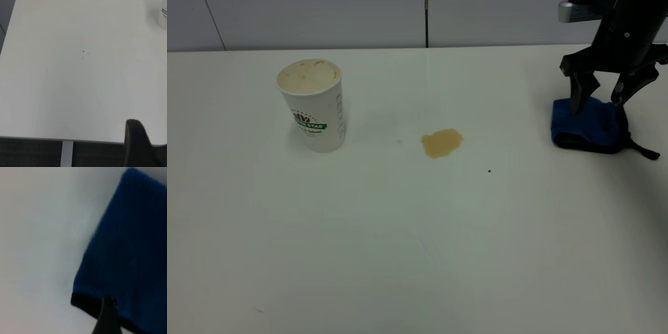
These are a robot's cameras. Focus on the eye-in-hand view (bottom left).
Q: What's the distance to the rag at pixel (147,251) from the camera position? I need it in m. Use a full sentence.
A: The distance between the lens and the rag at pixel (147,251) is 0.170 m.
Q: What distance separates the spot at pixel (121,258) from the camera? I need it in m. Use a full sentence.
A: By my estimate, the spot at pixel (121,258) is 0.172 m from the camera.
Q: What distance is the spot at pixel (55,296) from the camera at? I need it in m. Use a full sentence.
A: The spot at pixel (55,296) lies at roughly 0.191 m from the camera.
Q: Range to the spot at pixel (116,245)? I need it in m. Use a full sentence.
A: The camera sees the spot at pixel (116,245) at a depth of 0.170 m.
